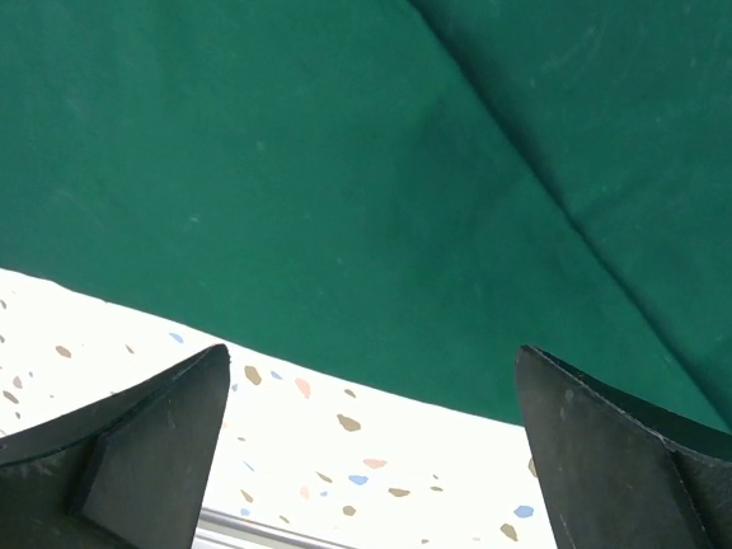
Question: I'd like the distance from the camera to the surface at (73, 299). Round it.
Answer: 39 centimetres.

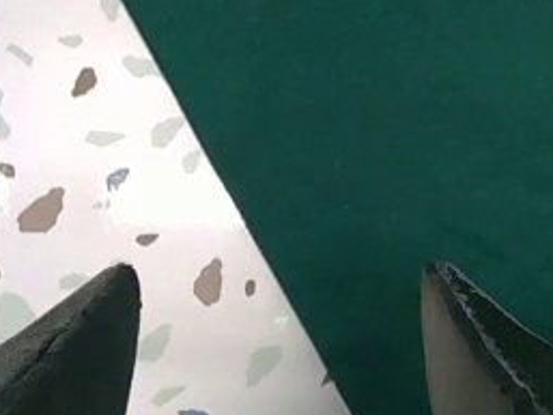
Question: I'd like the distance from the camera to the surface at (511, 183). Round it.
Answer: 38 centimetres.

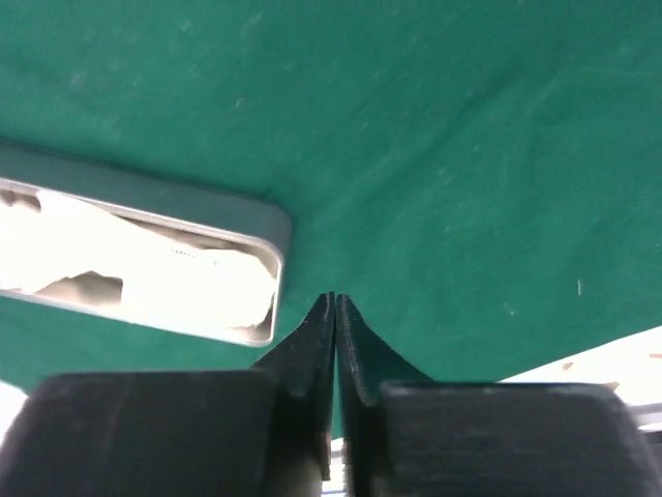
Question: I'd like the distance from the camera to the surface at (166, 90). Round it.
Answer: 17 centimetres.

